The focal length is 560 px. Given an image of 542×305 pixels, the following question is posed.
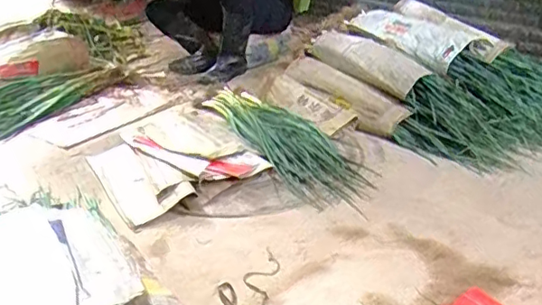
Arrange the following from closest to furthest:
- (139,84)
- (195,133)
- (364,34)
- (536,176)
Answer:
(536,176)
(195,133)
(364,34)
(139,84)

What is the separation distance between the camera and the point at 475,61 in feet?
6.361

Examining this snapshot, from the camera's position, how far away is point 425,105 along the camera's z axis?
1.770m

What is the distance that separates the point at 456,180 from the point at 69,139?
1.448 m

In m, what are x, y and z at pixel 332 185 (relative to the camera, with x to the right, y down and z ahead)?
(0.174, 0.093, 1.572)

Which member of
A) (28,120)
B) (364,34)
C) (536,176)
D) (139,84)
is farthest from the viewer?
(139,84)

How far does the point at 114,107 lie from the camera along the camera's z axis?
2.301 metres

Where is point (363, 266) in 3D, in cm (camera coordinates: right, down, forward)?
(20.0, 24.7, 121.1)

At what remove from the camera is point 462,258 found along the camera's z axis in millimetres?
1227

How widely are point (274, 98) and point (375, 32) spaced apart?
462 millimetres

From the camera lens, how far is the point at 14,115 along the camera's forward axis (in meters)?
2.307

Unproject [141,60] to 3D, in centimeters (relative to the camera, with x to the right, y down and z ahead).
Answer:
(-66.4, -47.4, 286.6)

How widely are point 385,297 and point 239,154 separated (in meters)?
0.706

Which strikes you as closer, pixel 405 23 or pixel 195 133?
pixel 195 133

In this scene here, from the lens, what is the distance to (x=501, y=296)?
1.109m

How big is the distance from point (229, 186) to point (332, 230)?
346 mm

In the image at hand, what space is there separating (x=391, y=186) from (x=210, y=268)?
1.962 ft

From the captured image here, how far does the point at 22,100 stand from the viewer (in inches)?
91.79

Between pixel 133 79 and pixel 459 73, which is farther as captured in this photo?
pixel 133 79

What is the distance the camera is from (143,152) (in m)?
1.799

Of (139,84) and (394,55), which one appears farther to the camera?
(139,84)

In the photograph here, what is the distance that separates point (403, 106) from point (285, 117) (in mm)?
391

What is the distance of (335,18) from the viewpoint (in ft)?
7.522
